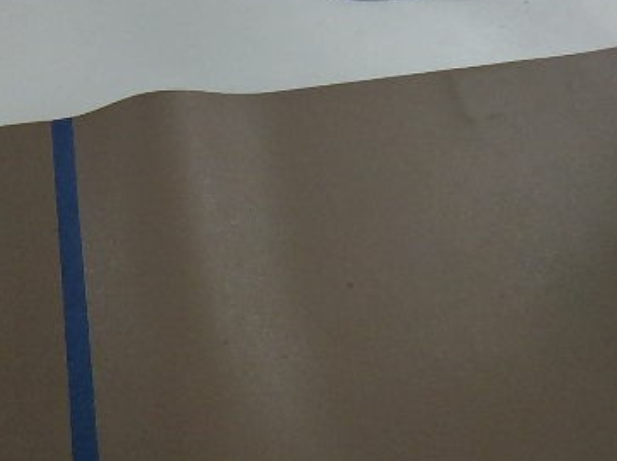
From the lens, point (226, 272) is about 37 cm away.
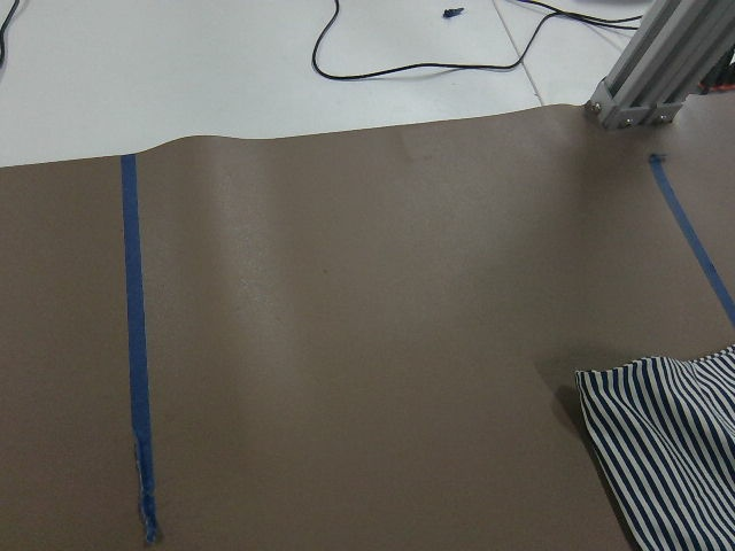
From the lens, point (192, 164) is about 38 cm away.
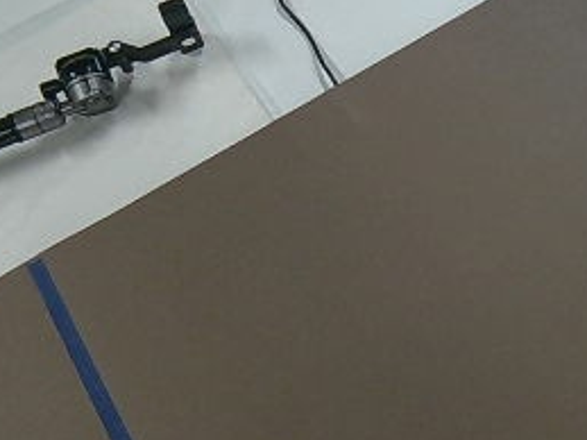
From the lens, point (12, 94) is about 88 cm away.
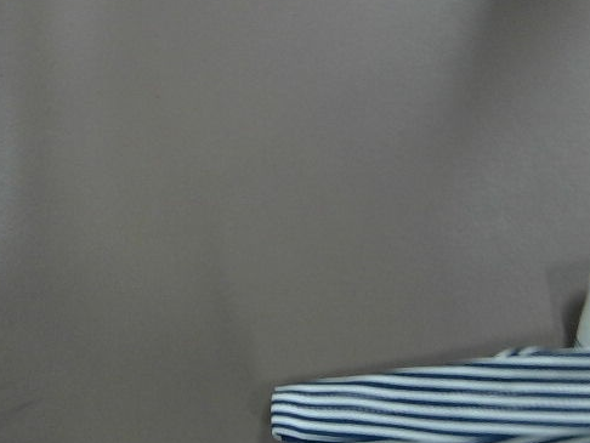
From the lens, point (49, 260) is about 30 cm away.
